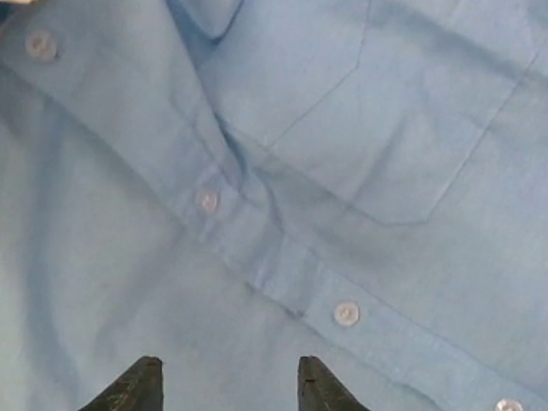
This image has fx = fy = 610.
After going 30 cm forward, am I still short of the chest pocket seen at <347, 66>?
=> No
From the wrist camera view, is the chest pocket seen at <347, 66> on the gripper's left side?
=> No
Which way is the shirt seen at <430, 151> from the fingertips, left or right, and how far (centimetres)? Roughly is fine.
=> Right 9 cm
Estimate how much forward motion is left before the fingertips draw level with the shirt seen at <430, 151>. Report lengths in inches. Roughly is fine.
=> 6 in
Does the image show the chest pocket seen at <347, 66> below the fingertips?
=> No
